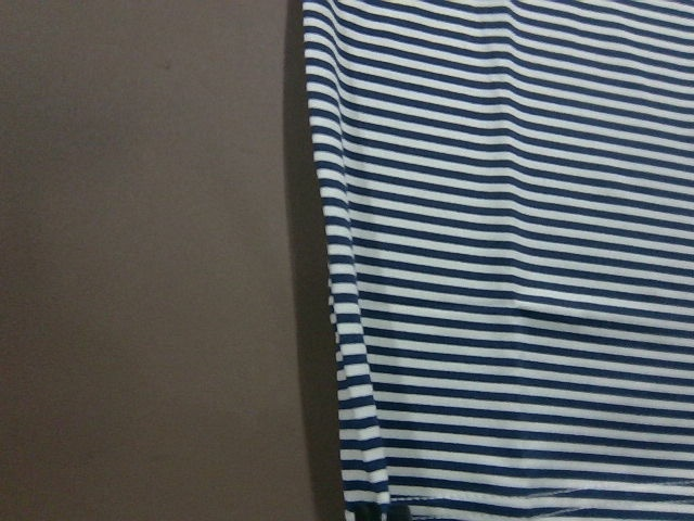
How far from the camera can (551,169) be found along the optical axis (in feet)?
0.699

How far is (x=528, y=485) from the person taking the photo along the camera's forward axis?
0.627 ft

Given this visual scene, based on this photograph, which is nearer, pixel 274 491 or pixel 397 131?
pixel 274 491

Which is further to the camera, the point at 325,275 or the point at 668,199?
the point at 668,199

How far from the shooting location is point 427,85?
208 mm

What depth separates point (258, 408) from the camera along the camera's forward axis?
0.578 ft

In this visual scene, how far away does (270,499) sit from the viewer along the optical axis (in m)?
0.173

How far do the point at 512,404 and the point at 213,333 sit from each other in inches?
4.58

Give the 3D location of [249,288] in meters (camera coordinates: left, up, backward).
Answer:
(0.035, -0.009, -0.180)

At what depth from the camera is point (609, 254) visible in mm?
213

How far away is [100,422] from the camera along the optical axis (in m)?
0.168

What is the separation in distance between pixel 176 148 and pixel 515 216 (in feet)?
0.441

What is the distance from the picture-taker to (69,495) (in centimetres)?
16.4

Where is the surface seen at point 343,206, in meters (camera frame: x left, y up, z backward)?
(0.002, 0.020, -0.176)

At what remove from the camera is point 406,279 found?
19.5 centimetres

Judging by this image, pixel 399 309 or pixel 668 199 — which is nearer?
pixel 399 309

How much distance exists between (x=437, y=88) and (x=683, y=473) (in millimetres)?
187

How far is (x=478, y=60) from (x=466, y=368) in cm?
12.8

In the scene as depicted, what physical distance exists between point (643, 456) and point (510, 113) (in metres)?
0.150

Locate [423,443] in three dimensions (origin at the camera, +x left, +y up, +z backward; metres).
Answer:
(-0.028, -0.066, -0.186)

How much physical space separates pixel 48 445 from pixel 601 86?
0.258 metres
